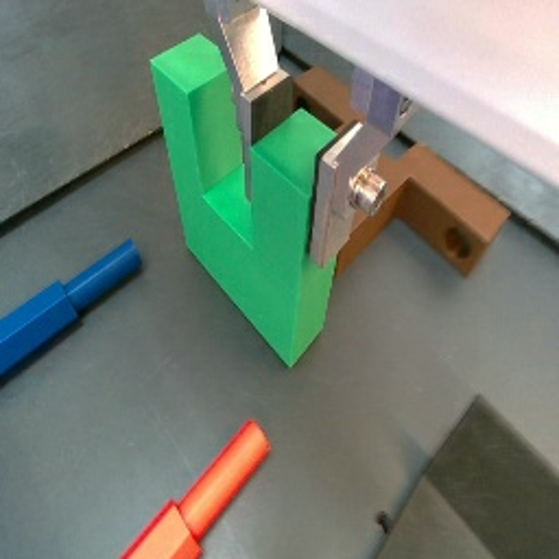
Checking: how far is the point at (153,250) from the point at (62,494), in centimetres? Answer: 12.1 cm
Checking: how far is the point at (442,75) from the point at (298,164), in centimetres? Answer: 7.6 cm
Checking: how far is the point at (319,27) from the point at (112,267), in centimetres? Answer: 17.8 cm
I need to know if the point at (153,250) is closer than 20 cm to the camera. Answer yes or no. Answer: no
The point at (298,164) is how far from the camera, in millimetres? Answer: 138 mm
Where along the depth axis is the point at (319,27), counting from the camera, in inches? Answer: 3.1 in
